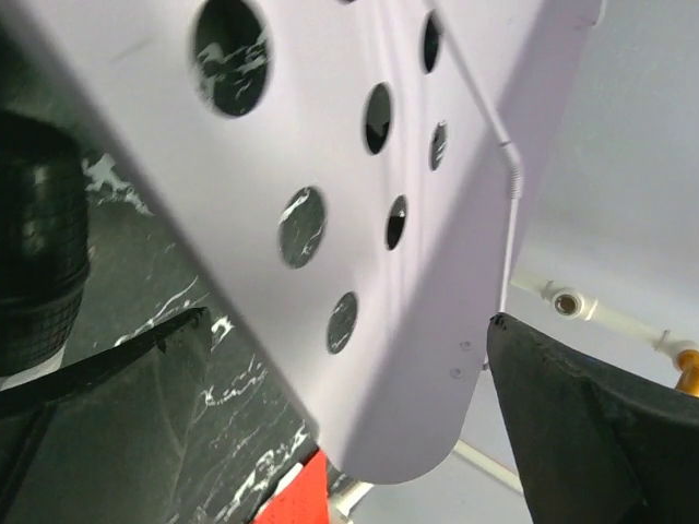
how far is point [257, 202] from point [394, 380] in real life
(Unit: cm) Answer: Looks like 11.9 cm.
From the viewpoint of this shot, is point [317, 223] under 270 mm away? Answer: yes
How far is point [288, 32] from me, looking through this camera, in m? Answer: 0.088 m, roughly.
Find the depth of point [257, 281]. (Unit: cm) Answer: That's 9.9 cm.
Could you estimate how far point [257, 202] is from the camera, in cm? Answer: Close to 9.3 cm.
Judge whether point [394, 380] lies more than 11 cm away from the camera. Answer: yes
